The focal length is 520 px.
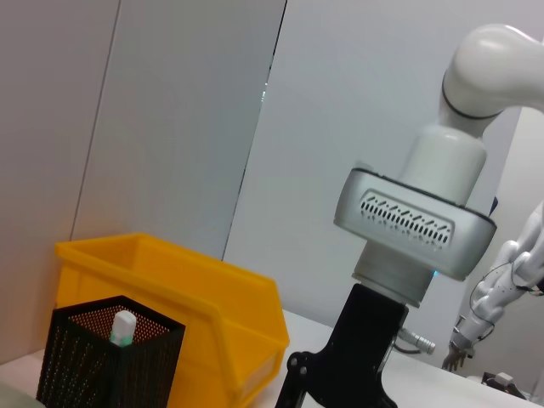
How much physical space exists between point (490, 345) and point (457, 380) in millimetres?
1954

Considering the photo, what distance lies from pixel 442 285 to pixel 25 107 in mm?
648

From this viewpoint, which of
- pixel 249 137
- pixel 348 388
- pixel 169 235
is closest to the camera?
pixel 348 388

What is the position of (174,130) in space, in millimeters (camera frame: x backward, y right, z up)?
(-660, -117, 97)

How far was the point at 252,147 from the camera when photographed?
897 millimetres

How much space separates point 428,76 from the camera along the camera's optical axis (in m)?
0.811

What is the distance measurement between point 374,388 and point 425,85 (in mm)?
564

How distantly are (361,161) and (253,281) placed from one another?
0.355 m

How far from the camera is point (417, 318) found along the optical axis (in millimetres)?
836

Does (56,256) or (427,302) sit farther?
(427,302)

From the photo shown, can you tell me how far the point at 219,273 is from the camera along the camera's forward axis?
58.9 centimetres

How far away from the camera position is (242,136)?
0.855 metres

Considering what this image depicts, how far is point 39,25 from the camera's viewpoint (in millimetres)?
431

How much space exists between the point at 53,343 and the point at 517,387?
8.552ft

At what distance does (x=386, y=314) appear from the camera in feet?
1.245

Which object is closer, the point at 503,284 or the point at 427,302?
the point at 427,302

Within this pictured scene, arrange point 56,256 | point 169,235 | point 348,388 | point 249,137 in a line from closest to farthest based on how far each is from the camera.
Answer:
point 348,388, point 56,256, point 169,235, point 249,137

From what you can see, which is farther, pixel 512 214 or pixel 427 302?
pixel 512 214

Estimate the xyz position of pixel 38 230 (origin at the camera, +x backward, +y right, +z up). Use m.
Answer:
(-0.495, -0.215, -0.023)

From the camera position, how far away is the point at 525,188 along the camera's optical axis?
8.035 ft

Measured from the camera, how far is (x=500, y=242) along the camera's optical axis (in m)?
2.489

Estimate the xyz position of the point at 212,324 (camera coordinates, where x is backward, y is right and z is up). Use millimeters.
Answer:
(-452, -47, -103)

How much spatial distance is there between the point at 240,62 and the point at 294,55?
12.9 cm
